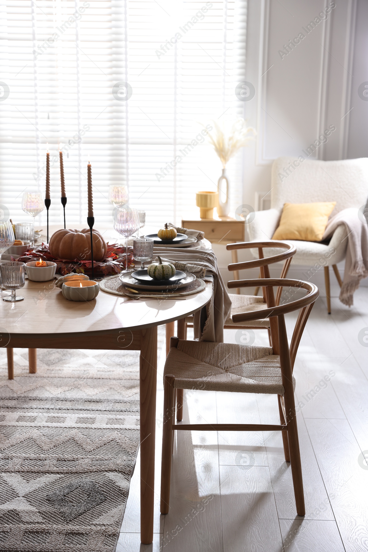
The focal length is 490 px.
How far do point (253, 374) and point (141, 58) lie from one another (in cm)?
315

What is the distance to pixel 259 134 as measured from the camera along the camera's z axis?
13.0 feet

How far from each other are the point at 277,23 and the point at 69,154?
6.36ft

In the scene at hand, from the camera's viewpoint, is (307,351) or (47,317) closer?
(47,317)

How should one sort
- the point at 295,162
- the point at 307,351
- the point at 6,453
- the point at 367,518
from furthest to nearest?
the point at 295,162, the point at 307,351, the point at 6,453, the point at 367,518

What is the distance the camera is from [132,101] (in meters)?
3.94

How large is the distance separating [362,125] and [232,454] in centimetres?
304

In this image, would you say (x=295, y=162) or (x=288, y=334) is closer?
(x=288, y=334)

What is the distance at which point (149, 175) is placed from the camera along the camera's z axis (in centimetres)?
406

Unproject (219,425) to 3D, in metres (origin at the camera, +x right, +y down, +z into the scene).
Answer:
(0.11, 0.46, 1.49)

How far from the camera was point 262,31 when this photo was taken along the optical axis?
12.4 feet

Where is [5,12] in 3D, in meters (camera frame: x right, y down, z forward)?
(-1.40, -2.07, 3.82)

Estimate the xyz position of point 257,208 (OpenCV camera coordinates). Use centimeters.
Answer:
(62, -56, 408)

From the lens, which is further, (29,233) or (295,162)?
(295,162)

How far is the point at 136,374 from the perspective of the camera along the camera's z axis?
2.52 metres

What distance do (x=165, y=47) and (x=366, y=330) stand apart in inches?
104

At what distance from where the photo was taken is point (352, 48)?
378 cm

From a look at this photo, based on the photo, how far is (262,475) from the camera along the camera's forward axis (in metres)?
1.73

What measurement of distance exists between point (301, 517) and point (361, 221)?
2.36m

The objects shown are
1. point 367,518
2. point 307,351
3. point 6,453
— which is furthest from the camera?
point 307,351

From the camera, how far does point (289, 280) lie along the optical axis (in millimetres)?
1697

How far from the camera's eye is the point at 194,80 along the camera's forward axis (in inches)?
154

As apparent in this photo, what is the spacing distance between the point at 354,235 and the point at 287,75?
1.46 m
